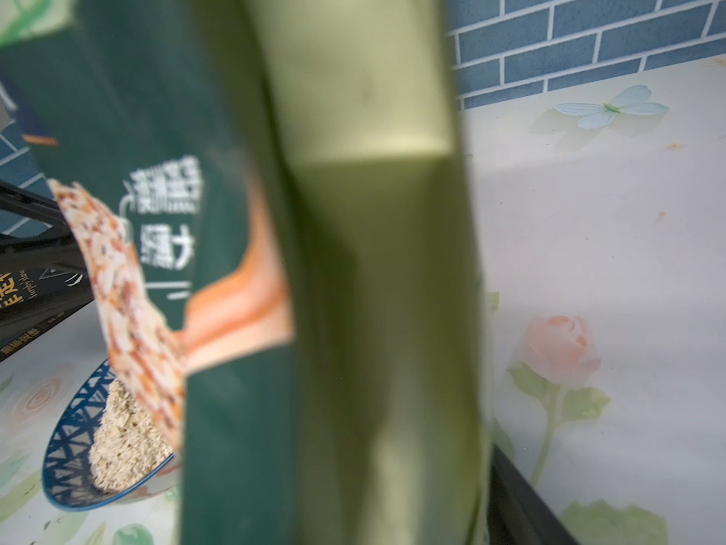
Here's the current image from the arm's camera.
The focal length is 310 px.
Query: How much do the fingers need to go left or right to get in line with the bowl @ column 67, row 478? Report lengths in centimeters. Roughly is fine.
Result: left: 18 cm
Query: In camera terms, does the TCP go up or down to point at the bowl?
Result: down
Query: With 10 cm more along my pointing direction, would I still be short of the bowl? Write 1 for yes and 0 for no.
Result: 0
